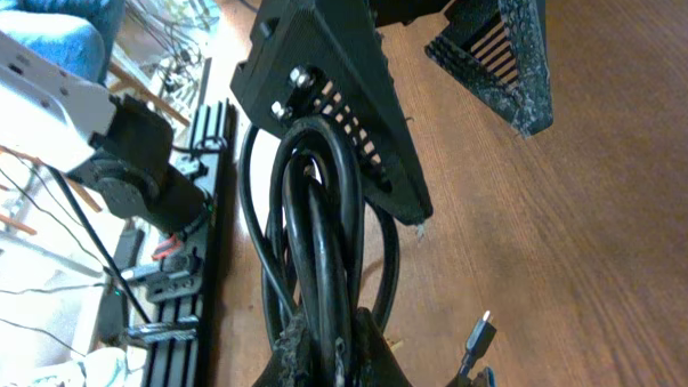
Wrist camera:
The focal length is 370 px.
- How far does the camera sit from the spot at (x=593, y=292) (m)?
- I'd estimate 0.281 meters.
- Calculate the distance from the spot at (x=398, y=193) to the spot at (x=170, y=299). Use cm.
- 33.4 centimeters
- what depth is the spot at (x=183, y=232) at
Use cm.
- The depth is 40.0 centimeters.
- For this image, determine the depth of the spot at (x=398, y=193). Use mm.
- The camera is 126 millimeters from the spot at (x=398, y=193).
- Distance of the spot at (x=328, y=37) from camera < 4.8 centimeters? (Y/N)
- N
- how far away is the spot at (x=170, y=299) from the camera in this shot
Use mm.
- The camera is 375 millimeters from the spot at (x=170, y=299).
